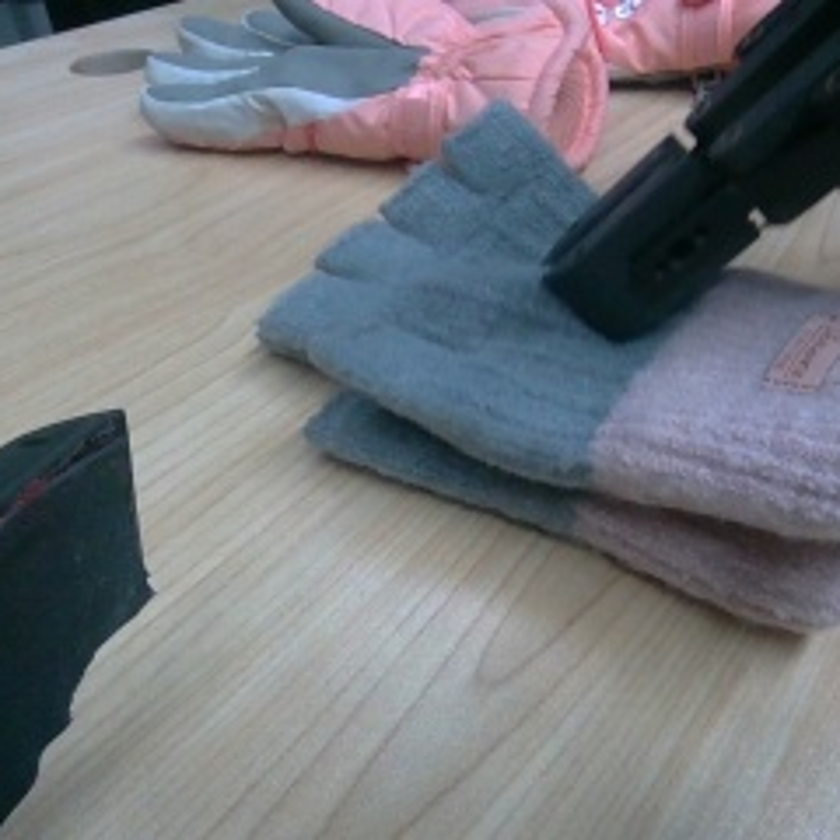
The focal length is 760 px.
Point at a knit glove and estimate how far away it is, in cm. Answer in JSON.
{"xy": [344, 78], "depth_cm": 29.6}
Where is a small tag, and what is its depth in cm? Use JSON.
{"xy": [827, 334], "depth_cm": 15.4}
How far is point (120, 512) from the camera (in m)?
0.088
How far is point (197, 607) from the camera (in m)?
0.150
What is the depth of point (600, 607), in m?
0.149
